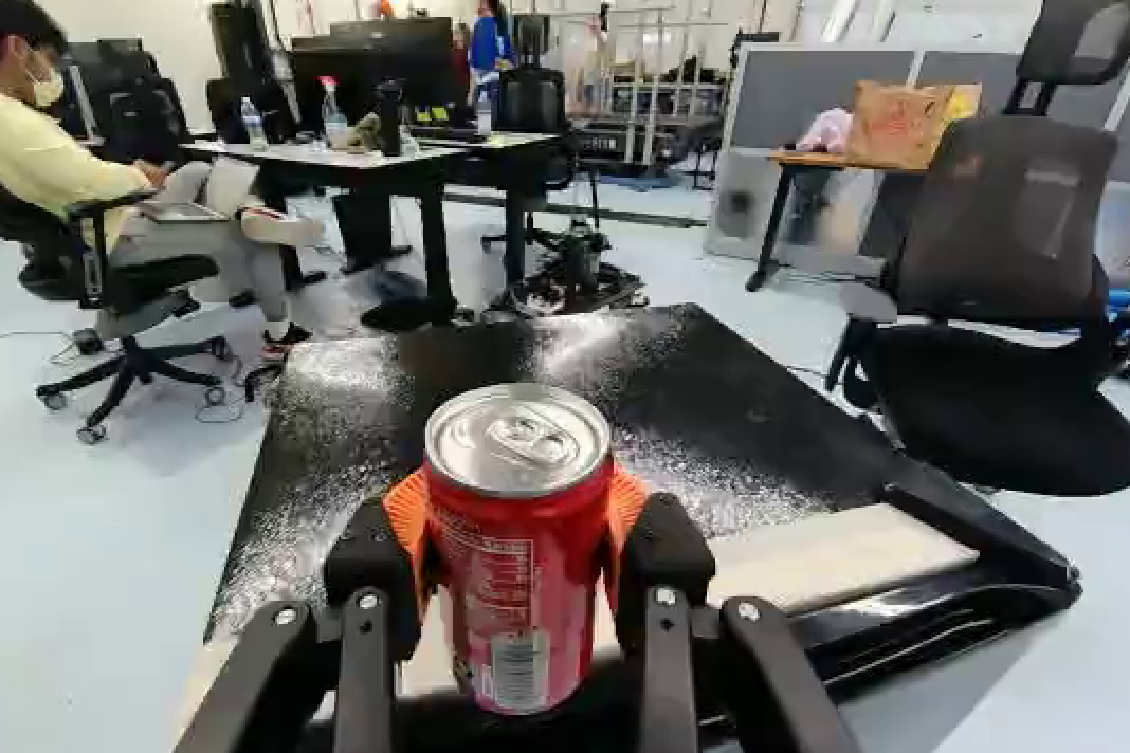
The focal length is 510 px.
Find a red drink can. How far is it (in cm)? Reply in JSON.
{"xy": [515, 451], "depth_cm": 14.3}
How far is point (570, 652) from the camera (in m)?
0.171
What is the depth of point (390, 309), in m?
2.639
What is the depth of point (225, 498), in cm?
146.4
